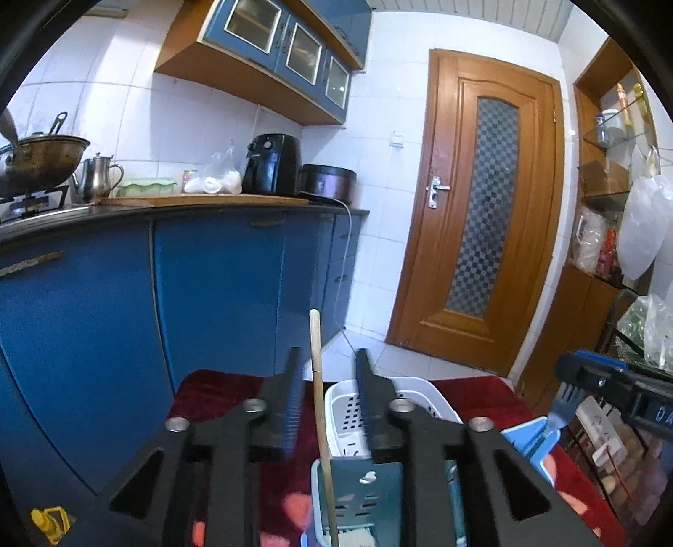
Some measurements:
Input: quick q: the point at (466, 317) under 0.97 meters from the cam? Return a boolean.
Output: False
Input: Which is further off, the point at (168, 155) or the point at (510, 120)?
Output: The point at (510, 120)
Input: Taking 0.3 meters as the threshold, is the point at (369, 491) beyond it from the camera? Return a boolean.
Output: False
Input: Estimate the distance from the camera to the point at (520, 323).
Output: 1.23 meters
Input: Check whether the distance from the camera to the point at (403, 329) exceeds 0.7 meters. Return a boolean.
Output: True
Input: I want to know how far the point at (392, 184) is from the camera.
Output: 1.38 meters
